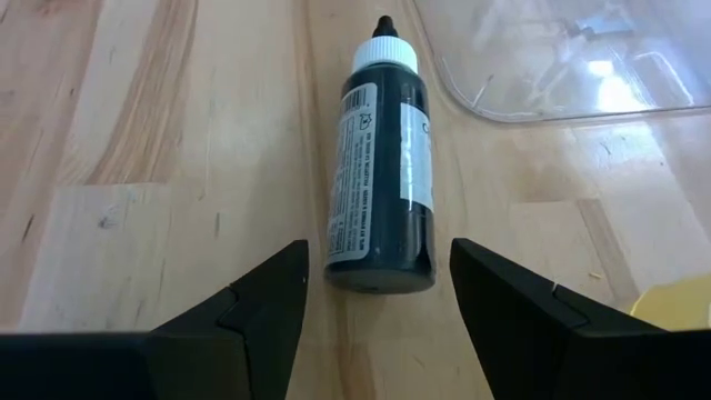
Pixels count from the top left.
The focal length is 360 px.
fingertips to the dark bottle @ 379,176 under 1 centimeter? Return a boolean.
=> False
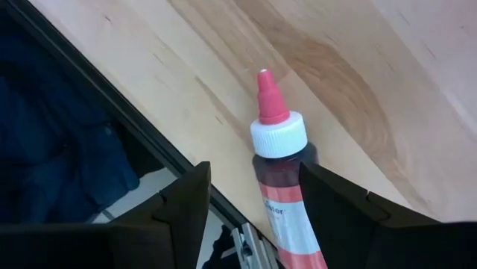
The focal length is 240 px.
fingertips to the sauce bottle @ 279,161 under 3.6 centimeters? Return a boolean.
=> True
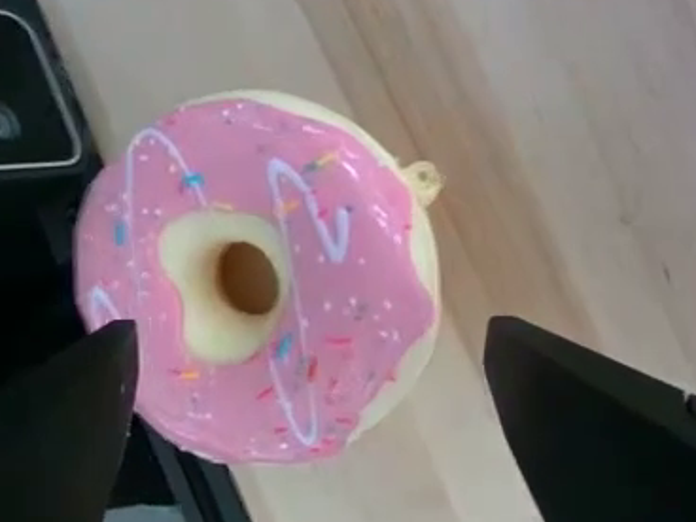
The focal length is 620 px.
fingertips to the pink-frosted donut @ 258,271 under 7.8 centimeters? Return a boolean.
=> True
